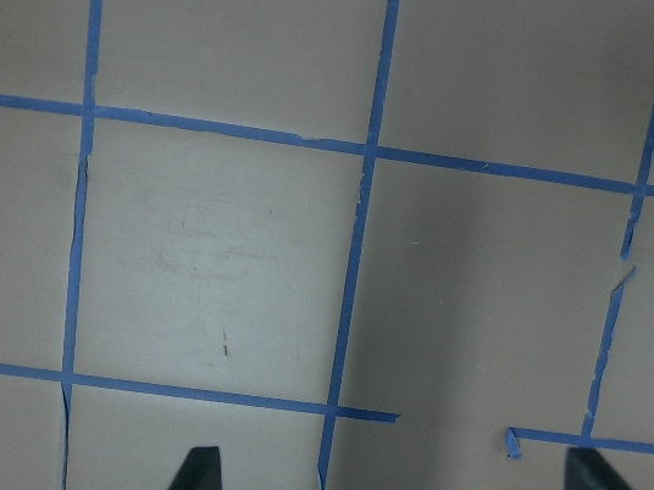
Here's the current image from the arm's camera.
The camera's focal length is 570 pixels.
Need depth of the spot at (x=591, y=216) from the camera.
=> Depth: 0.488 m.
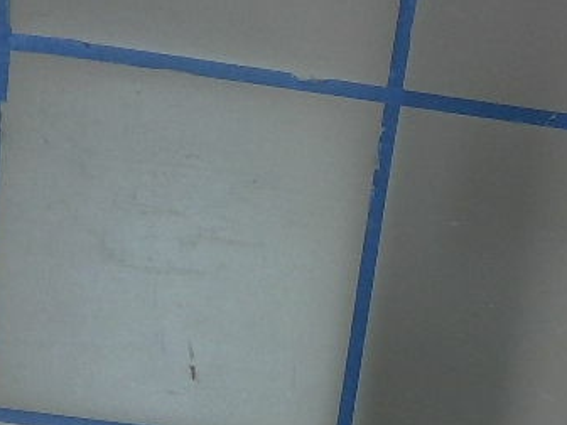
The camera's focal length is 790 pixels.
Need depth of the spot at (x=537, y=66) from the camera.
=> Depth: 0.467 m.
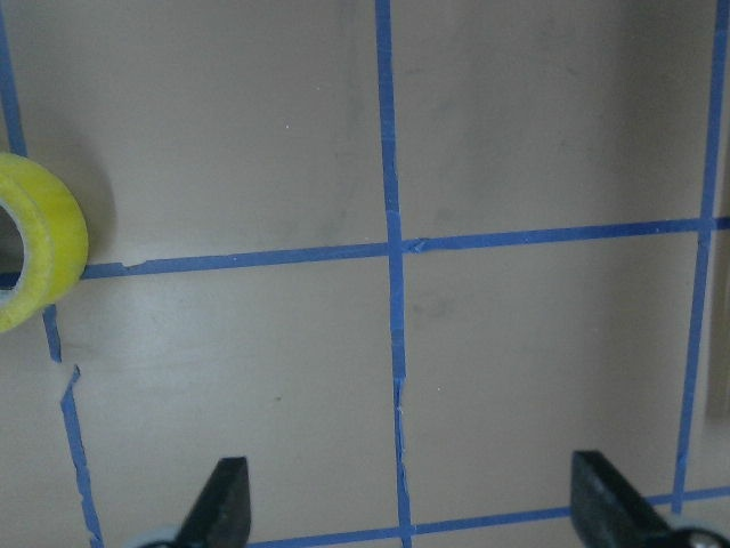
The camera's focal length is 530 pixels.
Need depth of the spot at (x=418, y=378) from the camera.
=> Depth: 0.404 m.
